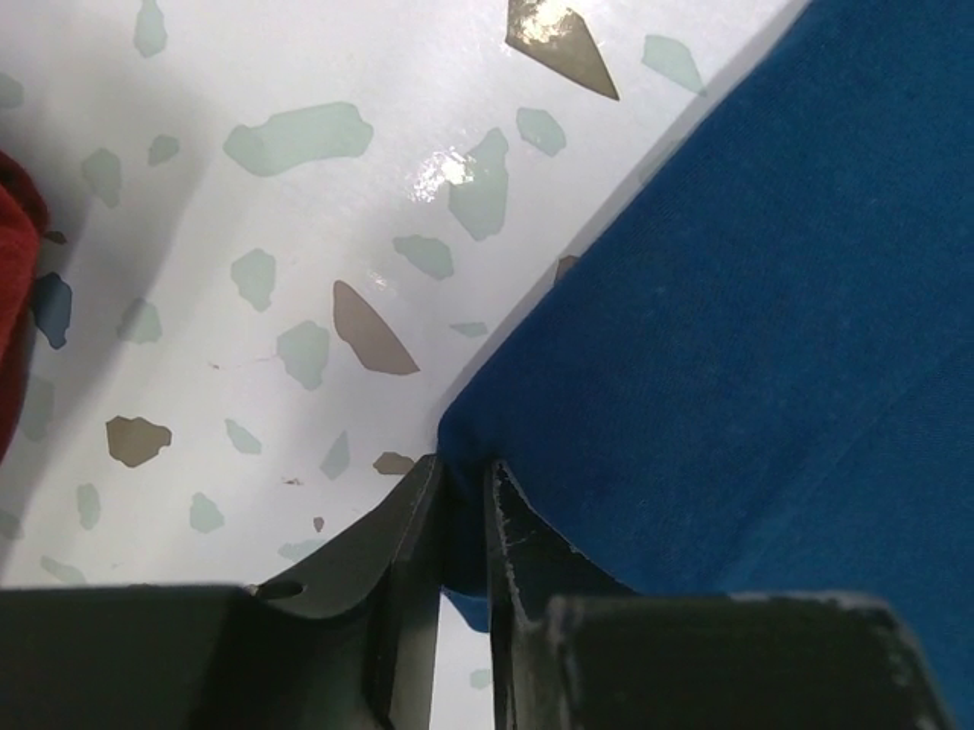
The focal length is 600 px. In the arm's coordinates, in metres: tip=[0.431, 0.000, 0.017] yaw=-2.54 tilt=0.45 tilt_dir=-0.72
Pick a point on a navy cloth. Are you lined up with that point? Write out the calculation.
Navy cloth: pixel (732, 406)
Spot straight below the gripper: (464, 467)
Error right in the picture ≈ 0.062 m
Error up in the picture ≈ 0.020 m
Picture right, in the arm's axes = (cos(yaw), sin(yaw)) = (cos(-2.54), sin(-2.54)) = (-0.824, -0.566)
Picture up, in the arm's axes = (-sin(yaw), cos(yaw)) = (0.566, -0.824)
Move = error right × picture right + error up × picture up = 0.062 × (-0.824, -0.566) + 0.020 × (0.566, -0.824) = (-0.040, -0.052) m
Goal = tip + move = (0.431, 0.000) + (-0.040, -0.052) = (0.391, -0.052) m
Length of the move = √((-0.040)² + (-0.052)²) = 0.066 m
Lined up (within 0.02 m)? 0.066 ≥ 0.02, so no
